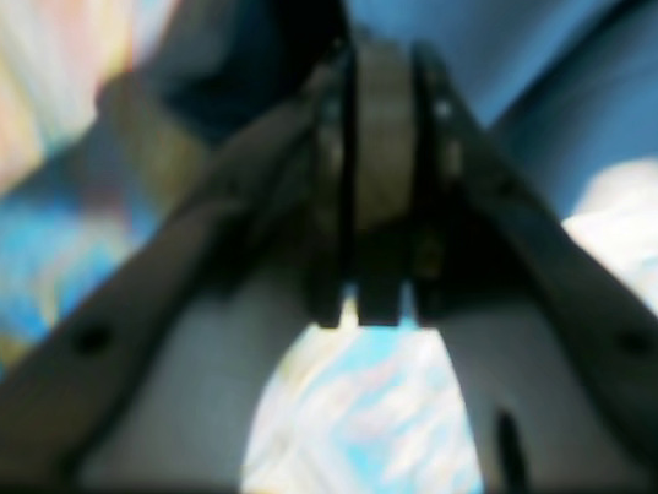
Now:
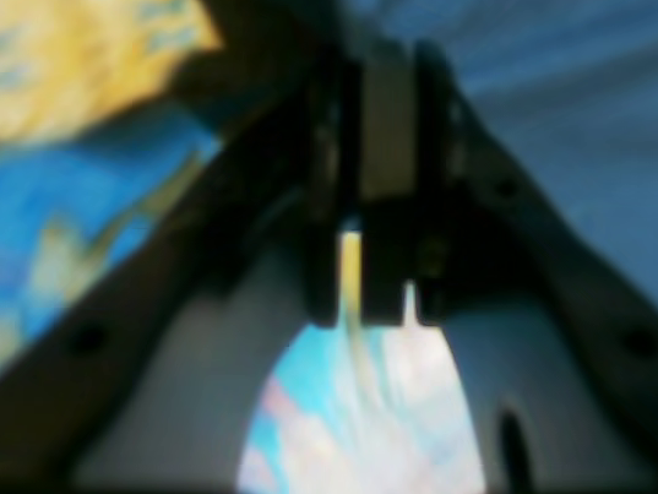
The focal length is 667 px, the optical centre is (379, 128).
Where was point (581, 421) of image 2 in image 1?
on the gripper
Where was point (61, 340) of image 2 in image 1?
on the gripper
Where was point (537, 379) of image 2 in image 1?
on the gripper
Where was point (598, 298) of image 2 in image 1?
on the gripper
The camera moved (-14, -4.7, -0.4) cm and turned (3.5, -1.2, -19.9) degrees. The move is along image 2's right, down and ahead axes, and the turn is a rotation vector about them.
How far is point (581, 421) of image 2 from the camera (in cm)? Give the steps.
Same point in image 1: it moves with the camera, so can't triangulate
Depth by eye ~ 6.2 cm
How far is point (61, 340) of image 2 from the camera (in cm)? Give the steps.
Same point in image 1: it moves with the camera, so can't triangulate
Depth by eye ~ 6.3 cm
